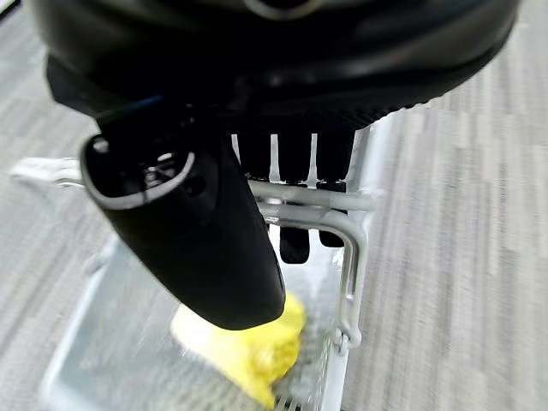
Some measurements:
How far away from the viewer does the spot at (432, 236) sit? A rough figure will do. Say it as you would aloud. sixty-five centimetres
How far away from the viewer does the spot at (535, 175) sit? A rough figure will do. Say it as you would aloud. sixty-eight centimetres
How far away from the viewer does the spot at (19, 239) sit? A rough figure will do. Say it as you would aloud. eighty-three centimetres
How far away from the viewer does the spot at (191, 264) sit? A rough figure will do. Say it as you would aloud. seven centimetres
How far away from the viewer does the spot at (255, 263) sit? A rough figure will do. Say it as you would aloud. eight centimetres
How far away from the viewer does the spot at (324, 229) sit? A rough figure will do. Say it as you would aloud. eleven centimetres
